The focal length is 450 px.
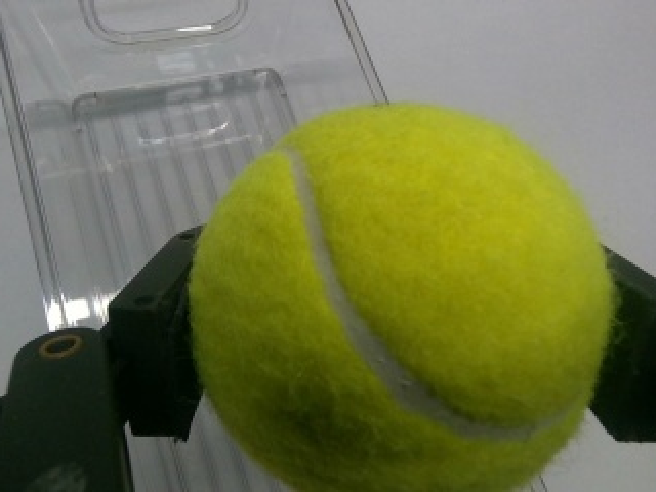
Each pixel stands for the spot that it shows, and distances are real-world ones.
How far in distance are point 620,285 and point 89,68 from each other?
214 millimetres

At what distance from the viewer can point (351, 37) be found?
9.15 inches

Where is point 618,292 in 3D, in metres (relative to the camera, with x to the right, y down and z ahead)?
(0.052, 0.008, 0.079)

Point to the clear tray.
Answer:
[162,132]

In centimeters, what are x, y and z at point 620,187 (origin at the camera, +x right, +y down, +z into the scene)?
(16.3, -3.3, 24.6)

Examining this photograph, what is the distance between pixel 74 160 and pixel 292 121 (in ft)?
0.312

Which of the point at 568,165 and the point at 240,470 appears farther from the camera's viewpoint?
the point at 568,165

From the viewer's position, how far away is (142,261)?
0.178 meters

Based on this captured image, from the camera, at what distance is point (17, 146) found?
0.181 meters

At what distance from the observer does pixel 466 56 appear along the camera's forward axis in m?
0.247

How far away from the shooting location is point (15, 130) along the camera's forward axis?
0.598 ft

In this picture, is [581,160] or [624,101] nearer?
[581,160]

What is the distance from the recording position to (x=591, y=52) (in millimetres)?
270

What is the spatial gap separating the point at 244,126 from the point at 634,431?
0.589 feet

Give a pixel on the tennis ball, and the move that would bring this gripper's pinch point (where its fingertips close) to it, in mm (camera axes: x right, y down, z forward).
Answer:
(402, 308), offset (-2, 1, -60)

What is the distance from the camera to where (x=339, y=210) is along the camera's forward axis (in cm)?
5.6

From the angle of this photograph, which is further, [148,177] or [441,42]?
[441,42]

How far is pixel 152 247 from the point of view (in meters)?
0.180

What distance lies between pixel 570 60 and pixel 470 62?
0.069 meters
